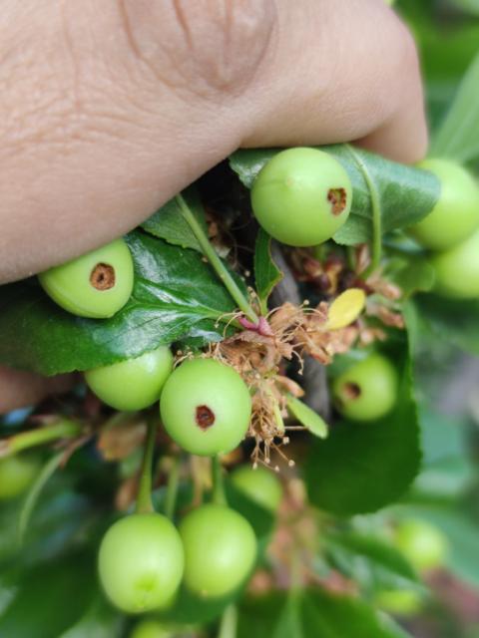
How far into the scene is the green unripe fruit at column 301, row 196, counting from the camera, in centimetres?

13.4 centimetres

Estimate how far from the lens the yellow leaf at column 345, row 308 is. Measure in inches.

6.1 inches

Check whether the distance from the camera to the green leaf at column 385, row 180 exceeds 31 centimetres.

No

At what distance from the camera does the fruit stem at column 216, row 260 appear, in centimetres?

14.8 centimetres

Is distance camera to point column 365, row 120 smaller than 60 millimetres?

No

